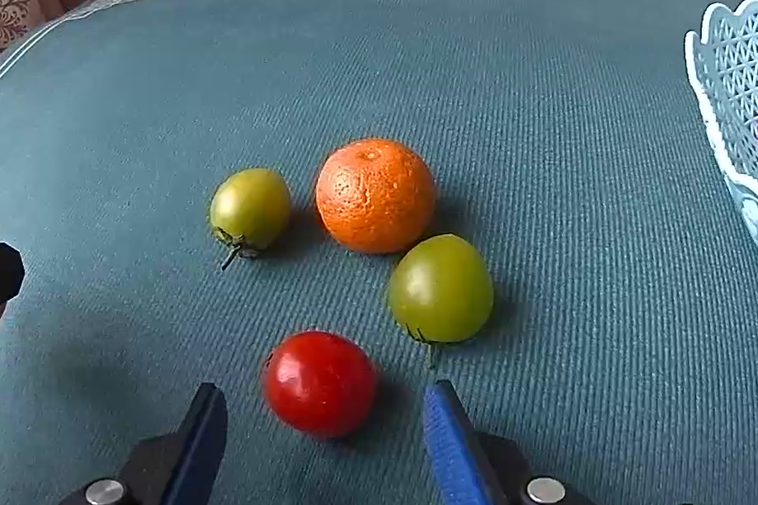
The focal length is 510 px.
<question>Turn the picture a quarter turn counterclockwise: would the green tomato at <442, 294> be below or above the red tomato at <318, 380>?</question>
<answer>Above.</answer>
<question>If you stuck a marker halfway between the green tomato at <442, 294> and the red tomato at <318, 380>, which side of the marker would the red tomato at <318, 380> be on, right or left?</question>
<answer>Left.</answer>
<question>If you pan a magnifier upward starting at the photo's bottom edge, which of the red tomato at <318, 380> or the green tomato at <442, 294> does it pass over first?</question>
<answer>The red tomato.</answer>
